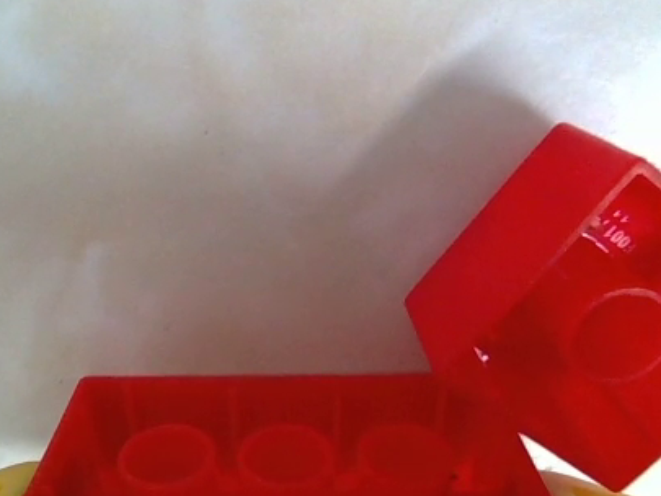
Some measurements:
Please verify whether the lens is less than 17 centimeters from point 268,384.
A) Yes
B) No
A) Yes
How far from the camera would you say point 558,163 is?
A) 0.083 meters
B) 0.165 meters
A) 0.083 meters
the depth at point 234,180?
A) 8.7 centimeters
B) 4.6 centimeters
A) 8.7 centimeters
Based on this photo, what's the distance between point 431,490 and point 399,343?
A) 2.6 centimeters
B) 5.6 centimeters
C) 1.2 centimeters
A) 2.6 centimeters
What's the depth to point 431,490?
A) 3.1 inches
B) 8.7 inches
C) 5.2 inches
A) 3.1 inches
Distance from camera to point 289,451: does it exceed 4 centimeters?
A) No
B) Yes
B) Yes
